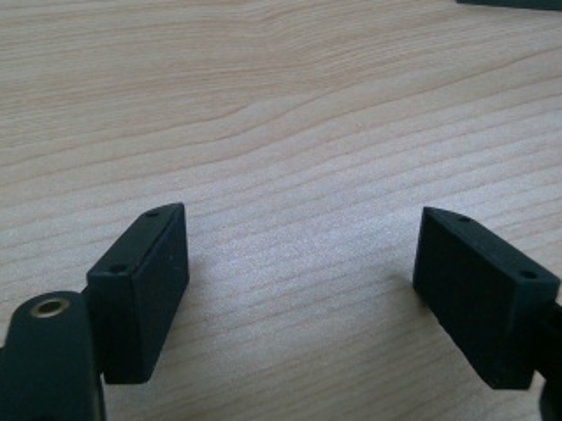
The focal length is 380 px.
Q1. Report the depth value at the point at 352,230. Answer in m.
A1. About 0.119m.

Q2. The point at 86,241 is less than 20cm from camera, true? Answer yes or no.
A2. Yes.

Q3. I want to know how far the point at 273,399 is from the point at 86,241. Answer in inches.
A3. About 2.8in.

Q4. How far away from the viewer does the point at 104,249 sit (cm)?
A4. About 11.1cm.

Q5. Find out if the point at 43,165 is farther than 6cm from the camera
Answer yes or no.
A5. Yes.

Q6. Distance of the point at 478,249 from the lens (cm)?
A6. About 7.4cm.

